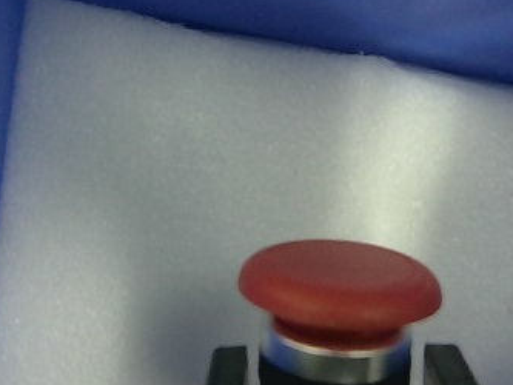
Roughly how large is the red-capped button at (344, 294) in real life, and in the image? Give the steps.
True size ≈ 4.0 cm
Opposite edges: (244, 294), (441, 294)
Size in pixels = 441 - 244 = 197 px
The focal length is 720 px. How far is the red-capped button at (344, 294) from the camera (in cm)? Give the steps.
Depth = focal length * true size / size in pixels = 720 * 4.0 / 197 = 14.6 cm
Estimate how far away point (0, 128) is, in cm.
17.3
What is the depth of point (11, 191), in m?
0.179
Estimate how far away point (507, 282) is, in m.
0.180
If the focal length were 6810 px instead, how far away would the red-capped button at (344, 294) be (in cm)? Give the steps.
Depth = focal length * true size / size in pixels = 6810 * 4.0 / 197 = 138.3 cm
